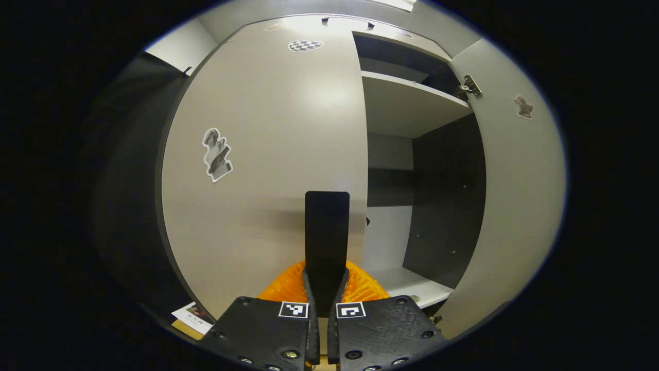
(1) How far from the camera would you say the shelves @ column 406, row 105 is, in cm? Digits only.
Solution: 19.6
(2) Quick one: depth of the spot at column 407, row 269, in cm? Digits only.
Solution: 30.5
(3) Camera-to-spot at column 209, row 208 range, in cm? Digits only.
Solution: 14.0
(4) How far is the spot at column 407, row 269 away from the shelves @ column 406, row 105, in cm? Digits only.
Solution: 38.1
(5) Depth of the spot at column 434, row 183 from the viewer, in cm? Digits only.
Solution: 28.4
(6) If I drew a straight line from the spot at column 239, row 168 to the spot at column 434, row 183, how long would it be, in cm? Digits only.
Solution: 33.6
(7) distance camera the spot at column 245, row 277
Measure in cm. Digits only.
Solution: 14.5
